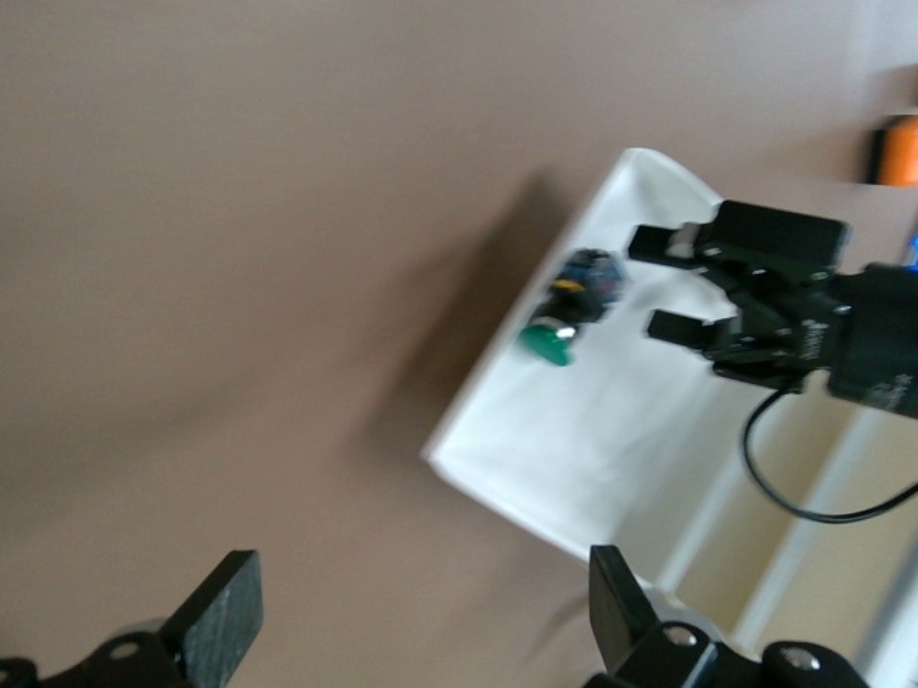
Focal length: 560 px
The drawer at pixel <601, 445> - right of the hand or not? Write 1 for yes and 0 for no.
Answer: 1
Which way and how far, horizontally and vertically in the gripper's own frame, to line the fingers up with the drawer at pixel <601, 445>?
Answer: 12.8 cm to the right; 4.6 cm down
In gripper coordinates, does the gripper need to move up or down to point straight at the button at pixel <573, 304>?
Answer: up
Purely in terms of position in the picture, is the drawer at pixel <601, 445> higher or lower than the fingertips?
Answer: higher
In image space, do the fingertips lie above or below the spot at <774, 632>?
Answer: above
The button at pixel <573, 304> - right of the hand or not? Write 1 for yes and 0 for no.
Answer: 1
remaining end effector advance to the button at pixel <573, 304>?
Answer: 21.0 cm
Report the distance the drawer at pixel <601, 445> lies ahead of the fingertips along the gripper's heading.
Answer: 30.8 cm
